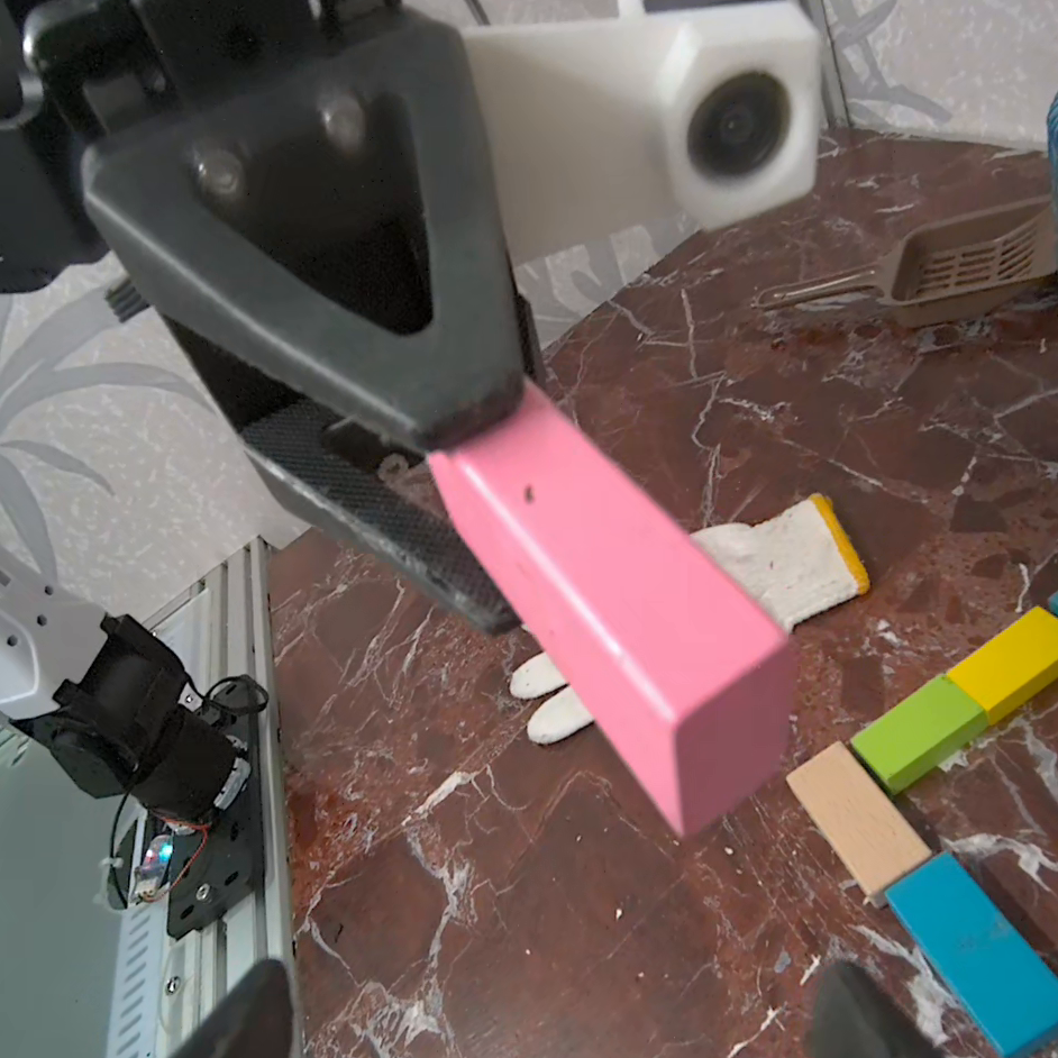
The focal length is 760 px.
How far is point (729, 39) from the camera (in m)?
0.15
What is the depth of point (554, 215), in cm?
17.1
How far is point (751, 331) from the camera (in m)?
0.60
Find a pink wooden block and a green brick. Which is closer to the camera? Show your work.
Pink wooden block: pixel (674, 658), depth ~ 7.3 cm
Green brick: pixel (936, 719), depth ~ 32.6 cm
Compare the depths: 7.3 < 32.6
Closer to the camera: pink wooden block
